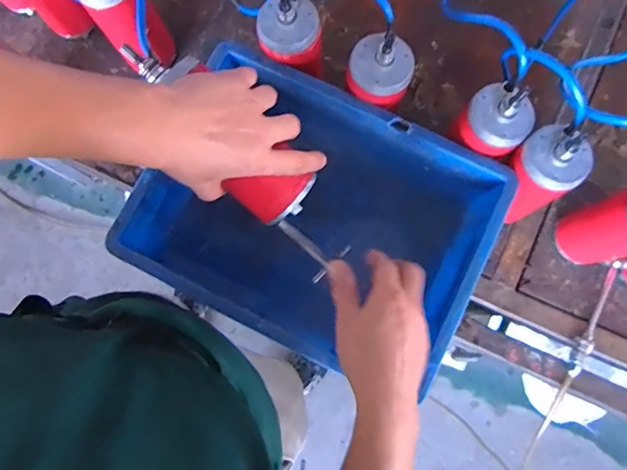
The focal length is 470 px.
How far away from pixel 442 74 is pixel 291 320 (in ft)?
1.431

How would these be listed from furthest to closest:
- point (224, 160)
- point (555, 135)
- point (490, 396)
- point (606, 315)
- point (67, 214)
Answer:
point (67, 214)
point (490, 396)
point (606, 315)
point (555, 135)
point (224, 160)

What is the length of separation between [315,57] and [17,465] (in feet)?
1.707

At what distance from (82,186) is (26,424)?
141.3cm

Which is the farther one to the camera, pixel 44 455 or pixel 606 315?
pixel 606 315

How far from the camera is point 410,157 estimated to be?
60.1 centimetres

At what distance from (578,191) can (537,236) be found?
9.0cm

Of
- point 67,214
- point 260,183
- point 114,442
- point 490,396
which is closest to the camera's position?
point 114,442

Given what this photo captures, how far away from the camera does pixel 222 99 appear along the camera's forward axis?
0.393 metres

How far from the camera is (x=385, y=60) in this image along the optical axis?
0.532m

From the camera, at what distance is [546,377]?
2.097 feet

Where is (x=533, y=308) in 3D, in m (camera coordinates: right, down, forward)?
(0.309, 0.104, 0.653)

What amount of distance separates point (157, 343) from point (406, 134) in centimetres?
36.0

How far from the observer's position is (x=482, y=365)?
1.369 metres

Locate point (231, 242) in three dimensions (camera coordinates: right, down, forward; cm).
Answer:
(-10.5, 1.0, 60.6)

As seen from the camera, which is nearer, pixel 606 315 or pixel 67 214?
pixel 606 315

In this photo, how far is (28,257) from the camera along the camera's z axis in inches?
58.40

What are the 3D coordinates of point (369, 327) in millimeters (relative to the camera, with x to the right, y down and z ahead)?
(51, 84, 425)

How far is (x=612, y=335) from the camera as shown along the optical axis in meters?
0.649

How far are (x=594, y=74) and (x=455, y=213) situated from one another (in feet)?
1.131

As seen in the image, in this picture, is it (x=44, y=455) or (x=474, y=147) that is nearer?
(x=44, y=455)

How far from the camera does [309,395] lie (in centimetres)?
132.5

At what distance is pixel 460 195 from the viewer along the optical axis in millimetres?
597
